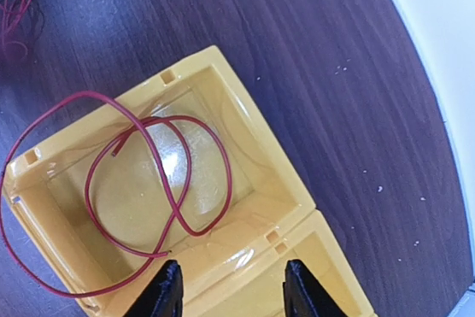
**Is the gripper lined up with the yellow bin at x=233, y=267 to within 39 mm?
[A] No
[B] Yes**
A

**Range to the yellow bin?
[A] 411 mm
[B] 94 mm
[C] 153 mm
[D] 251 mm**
C

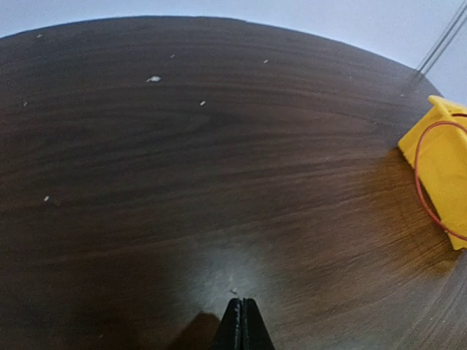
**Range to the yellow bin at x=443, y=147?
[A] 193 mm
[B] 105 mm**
A

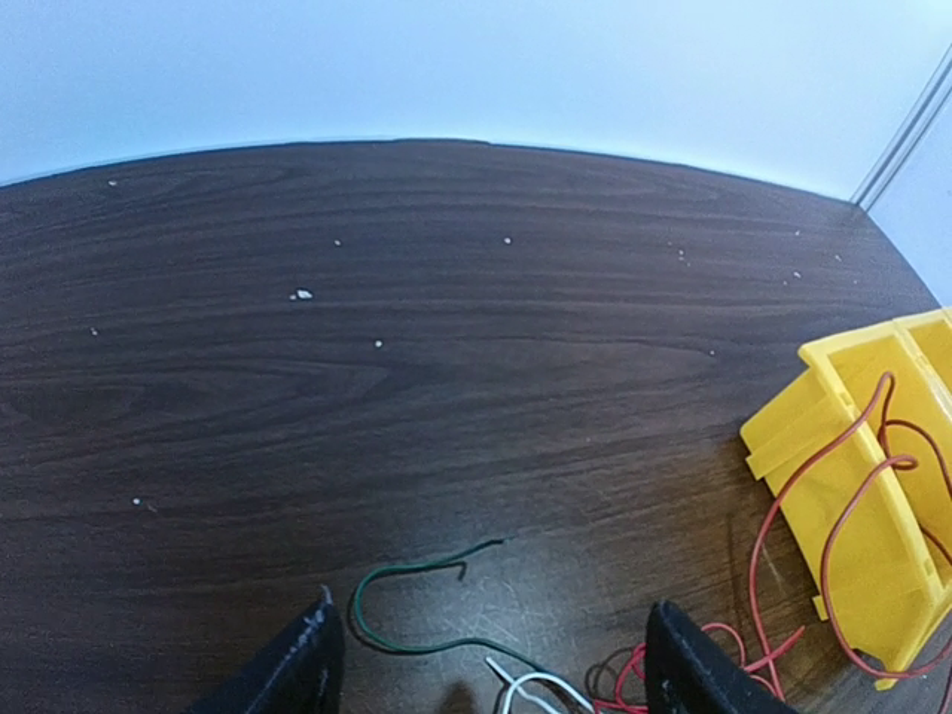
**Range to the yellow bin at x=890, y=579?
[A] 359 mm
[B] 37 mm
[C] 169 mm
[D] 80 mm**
C

